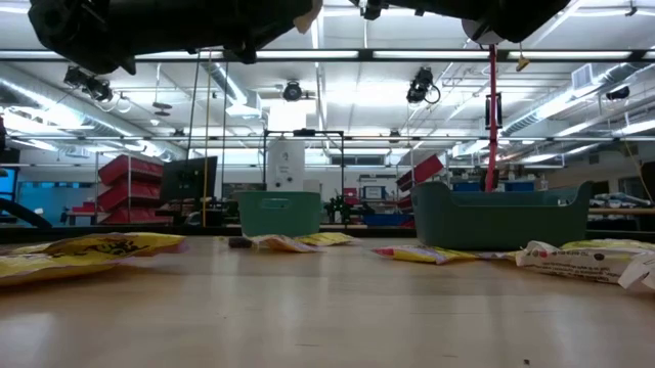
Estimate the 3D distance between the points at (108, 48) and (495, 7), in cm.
39.5
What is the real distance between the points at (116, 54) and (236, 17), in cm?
13.9
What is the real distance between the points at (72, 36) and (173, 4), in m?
0.11
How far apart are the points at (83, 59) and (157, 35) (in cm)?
9.0
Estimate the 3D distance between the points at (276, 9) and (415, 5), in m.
0.15
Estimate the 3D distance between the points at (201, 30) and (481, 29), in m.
0.29
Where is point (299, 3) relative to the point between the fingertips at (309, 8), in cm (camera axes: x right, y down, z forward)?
-1.0, 0.3, -1.7
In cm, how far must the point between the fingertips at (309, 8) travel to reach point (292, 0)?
2.7
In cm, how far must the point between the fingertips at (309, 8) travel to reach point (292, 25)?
2.7
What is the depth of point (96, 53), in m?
0.36
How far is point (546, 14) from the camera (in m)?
0.34
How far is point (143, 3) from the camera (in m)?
0.34
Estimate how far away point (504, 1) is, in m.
0.36
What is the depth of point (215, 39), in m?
0.36
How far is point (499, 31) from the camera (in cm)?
38.2
